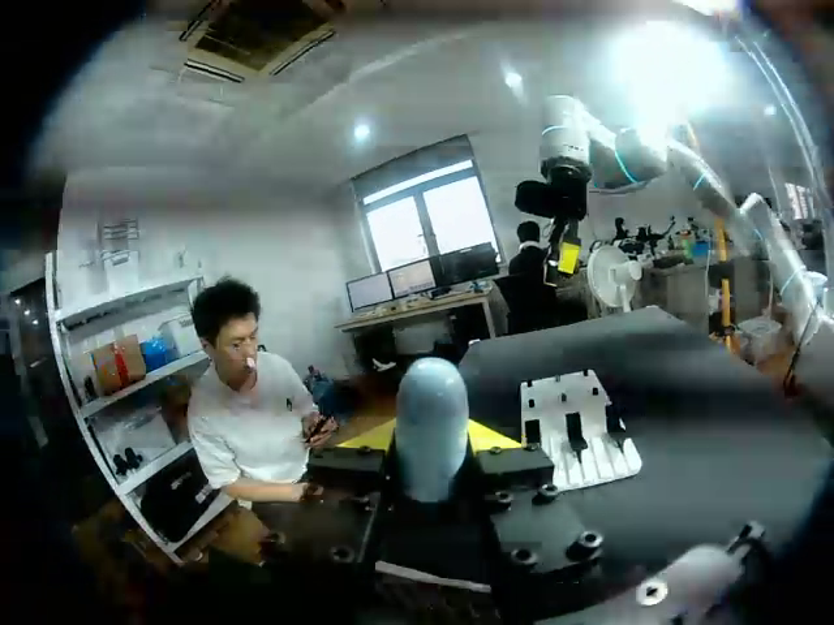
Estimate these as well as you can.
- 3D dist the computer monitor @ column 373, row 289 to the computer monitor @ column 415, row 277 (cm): 51.7
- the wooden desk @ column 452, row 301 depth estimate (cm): 239.0
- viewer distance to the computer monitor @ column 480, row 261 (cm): 273.5
